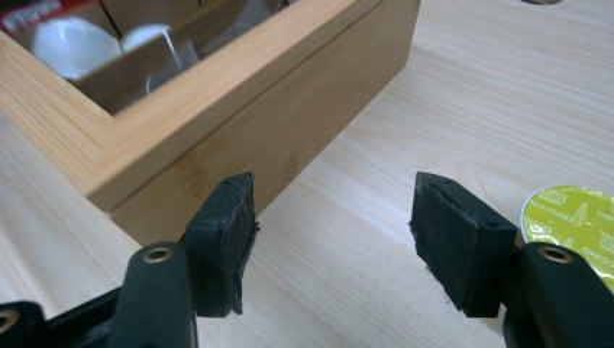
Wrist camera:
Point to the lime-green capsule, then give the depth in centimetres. (575, 218), 13 centimetres
